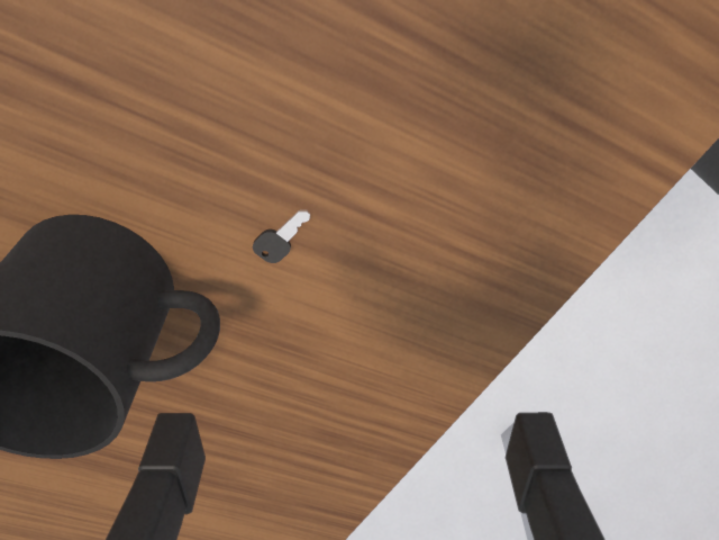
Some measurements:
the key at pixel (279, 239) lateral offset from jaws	4 centimetres left
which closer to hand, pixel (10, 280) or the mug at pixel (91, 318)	The mug at pixel (91, 318)
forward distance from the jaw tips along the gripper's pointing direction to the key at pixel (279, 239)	16 centimetres
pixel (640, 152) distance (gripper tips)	22 centimetres
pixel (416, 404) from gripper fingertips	25 centimetres
